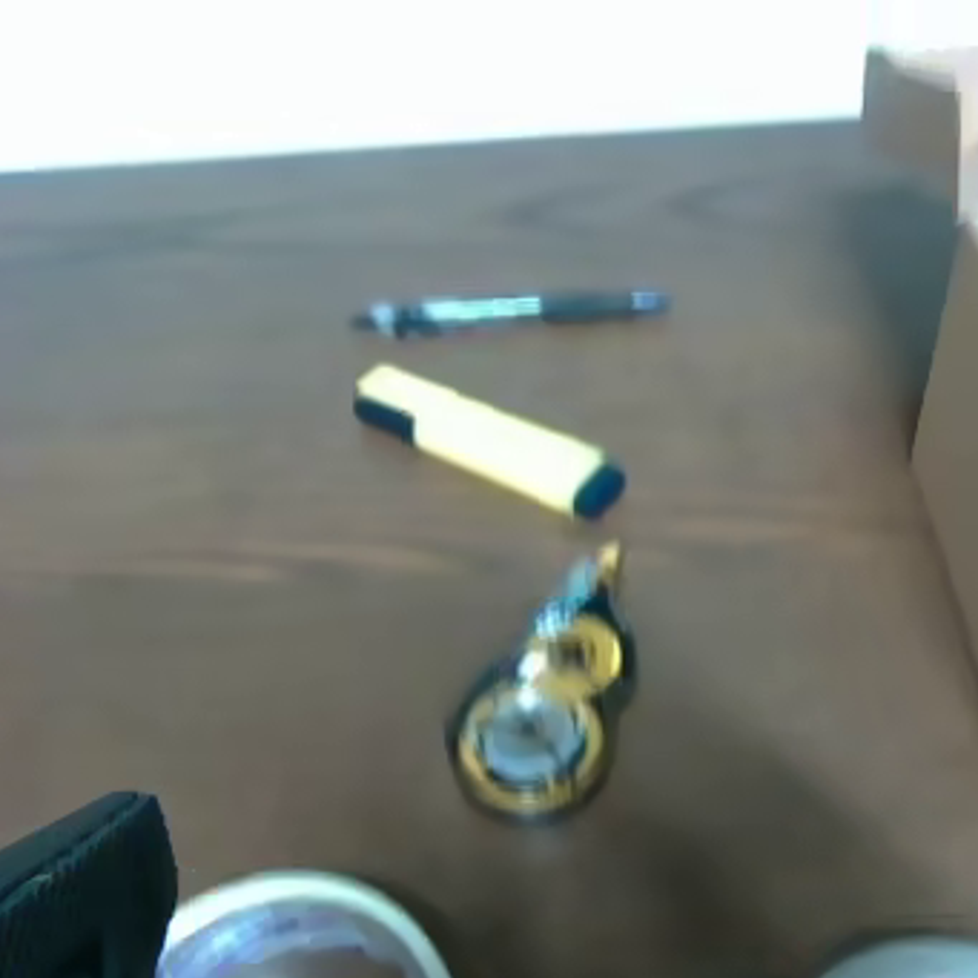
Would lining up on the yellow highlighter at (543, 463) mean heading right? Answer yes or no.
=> no
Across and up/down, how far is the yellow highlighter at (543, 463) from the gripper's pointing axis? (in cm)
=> 1.8 centimetres left, then 5.9 centimetres down.
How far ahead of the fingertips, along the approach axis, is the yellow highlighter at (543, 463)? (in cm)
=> 24.0 centimetres forward.
